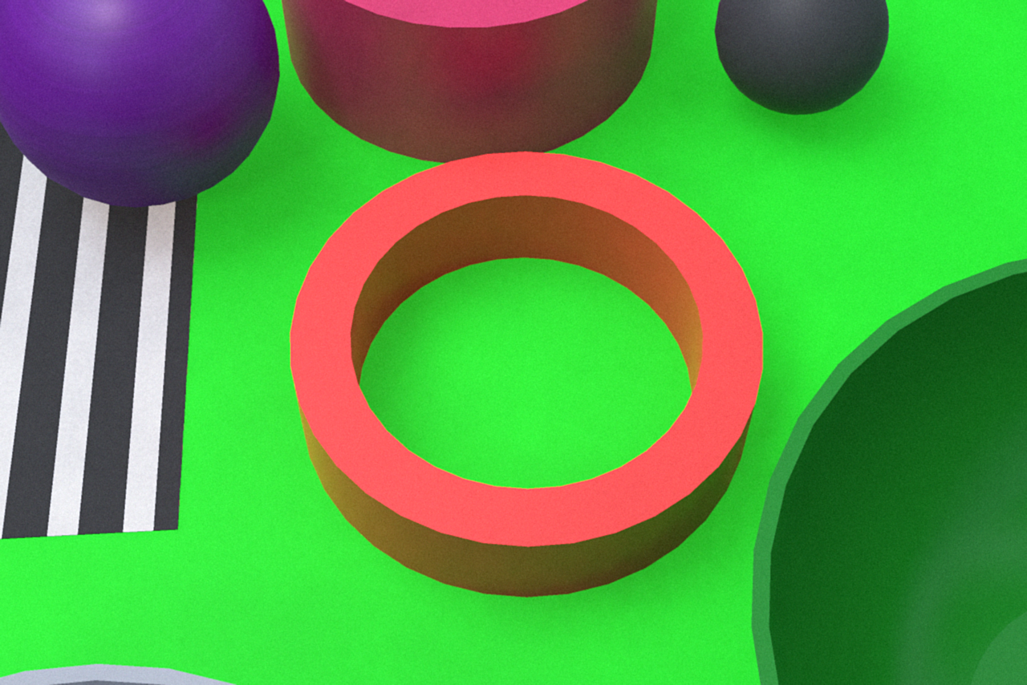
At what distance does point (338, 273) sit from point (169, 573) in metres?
0.074

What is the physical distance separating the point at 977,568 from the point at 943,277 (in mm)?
80

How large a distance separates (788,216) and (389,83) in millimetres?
103

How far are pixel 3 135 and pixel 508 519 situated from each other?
17.7 centimetres

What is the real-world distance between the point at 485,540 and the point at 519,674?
0.102ft

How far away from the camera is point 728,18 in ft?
1.281

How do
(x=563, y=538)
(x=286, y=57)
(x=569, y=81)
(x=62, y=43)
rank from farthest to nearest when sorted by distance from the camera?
(x=286, y=57) → (x=569, y=81) → (x=62, y=43) → (x=563, y=538)

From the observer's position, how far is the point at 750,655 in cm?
33.0

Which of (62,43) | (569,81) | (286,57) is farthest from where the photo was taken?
(286,57)

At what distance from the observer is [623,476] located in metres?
0.326

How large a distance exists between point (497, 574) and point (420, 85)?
0.398ft

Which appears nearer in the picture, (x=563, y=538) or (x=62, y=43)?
(x=563, y=538)

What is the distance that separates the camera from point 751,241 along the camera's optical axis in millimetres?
389

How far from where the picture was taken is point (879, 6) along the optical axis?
0.386 metres

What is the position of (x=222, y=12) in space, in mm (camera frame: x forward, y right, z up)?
(353, -64, 73)

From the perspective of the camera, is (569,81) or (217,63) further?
(569,81)

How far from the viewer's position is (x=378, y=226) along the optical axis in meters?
0.361

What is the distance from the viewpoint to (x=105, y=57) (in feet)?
1.119

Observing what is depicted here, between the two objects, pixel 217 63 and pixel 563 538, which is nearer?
pixel 563 538

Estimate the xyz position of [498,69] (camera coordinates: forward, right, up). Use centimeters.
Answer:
(37.4, -0.3, 6.4)

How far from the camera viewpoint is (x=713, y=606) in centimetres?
33.6

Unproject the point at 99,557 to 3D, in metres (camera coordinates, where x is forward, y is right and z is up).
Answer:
(0.341, -0.088, -0.046)

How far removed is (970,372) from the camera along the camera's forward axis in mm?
324
